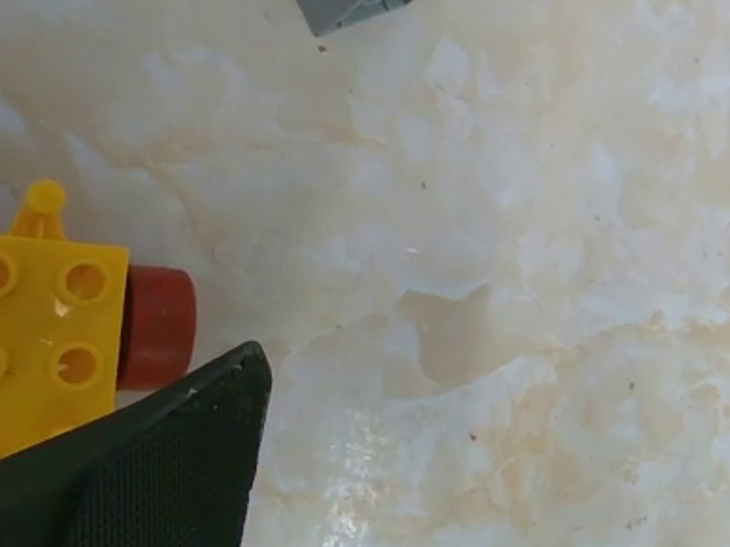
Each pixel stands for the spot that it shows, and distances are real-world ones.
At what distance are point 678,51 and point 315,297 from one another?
16.6 cm

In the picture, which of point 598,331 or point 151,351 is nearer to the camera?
point 151,351

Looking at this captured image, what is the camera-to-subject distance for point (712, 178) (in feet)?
0.933

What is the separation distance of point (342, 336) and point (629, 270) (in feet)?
0.344

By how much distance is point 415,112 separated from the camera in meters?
0.236

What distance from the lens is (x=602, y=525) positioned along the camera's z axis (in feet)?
0.829

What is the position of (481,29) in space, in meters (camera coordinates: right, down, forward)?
(0.036, -0.075, 0.247)

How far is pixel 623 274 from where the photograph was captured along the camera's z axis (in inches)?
10.38

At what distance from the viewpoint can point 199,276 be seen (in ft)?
0.683

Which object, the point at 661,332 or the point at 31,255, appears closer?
the point at 31,255

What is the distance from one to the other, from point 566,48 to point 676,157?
0.058 m

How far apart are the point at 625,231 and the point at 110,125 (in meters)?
0.160

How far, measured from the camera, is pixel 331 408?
8.63 inches

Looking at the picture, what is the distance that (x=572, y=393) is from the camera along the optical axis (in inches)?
9.91

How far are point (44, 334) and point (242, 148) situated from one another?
71 millimetres

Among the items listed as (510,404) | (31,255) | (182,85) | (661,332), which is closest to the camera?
(31,255)

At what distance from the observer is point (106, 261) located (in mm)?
173

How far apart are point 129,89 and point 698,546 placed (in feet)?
0.750

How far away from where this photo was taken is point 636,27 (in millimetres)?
275

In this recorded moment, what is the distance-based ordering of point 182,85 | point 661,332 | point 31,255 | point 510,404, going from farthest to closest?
point 661,332, point 510,404, point 182,85, point 31,255

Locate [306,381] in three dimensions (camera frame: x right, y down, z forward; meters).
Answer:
(-0.014, 0.028, 0.217)

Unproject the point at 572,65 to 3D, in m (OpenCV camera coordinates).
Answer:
(0.069, -0.069, 0.261)

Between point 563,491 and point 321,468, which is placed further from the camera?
point 563,491
